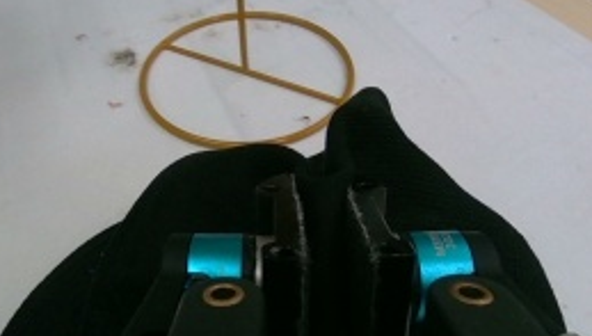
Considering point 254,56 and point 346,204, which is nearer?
point 346,204

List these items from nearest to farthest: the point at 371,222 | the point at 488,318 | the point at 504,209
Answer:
the point at 488,318
the point at 371,222
the point at 504,209

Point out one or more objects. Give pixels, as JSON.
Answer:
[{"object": "black fabric", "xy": [357, 122]}]

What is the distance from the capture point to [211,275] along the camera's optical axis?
8.0cm

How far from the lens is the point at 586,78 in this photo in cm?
38.1

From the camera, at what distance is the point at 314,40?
40.8 centimetres

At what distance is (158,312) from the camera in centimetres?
7.2

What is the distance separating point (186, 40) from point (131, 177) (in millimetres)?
149

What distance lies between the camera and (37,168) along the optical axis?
308mm

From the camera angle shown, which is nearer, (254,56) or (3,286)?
(3,286)

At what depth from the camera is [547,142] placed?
33.4 cm

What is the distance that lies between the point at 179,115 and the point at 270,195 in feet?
0.844

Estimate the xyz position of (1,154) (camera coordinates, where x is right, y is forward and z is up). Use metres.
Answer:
(-0.194, 0.315, 0.009)

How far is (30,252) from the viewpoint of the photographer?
26.6 centimetres

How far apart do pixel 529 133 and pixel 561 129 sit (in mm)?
23

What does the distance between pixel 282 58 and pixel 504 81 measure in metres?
0.165

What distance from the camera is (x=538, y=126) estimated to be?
1.128 feet

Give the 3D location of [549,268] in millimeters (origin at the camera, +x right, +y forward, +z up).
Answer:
(134, 268, -53)
